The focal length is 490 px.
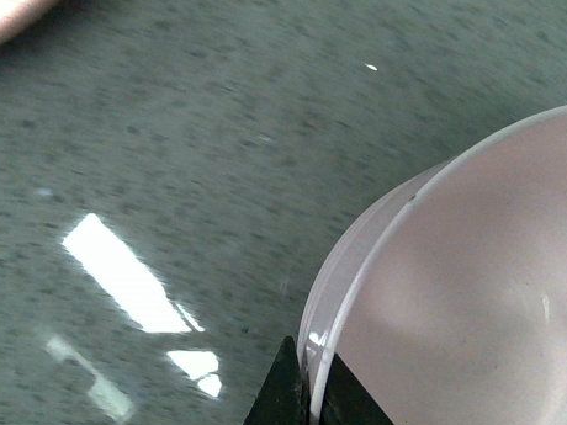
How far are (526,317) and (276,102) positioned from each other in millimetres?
104

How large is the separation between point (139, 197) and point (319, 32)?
0.276 feet

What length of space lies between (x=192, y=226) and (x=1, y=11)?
94 millimetres

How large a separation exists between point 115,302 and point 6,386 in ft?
0.159

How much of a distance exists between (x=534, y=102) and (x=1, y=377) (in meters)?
0.207

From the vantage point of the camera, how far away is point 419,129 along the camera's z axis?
0.563 feet

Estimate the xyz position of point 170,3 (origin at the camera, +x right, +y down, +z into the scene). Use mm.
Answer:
(-40, -73, 173)

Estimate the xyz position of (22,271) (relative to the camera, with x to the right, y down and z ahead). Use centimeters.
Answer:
(-9.1, 2.1, 16.4)

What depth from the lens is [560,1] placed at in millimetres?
177

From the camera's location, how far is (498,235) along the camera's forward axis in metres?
0.143

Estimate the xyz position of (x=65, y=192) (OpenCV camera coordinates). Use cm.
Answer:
(-7.6, -0.7, 16.7)

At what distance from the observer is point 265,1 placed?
174 millimetres

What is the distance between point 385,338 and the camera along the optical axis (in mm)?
138

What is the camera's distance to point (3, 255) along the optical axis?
16.4 centimetres

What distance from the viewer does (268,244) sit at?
0.167 m

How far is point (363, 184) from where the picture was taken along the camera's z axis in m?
0.169

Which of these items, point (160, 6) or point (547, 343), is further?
point (160, 6)

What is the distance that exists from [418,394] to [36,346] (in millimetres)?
127

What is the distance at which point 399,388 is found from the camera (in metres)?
0.139

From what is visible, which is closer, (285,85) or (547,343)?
(547,343)
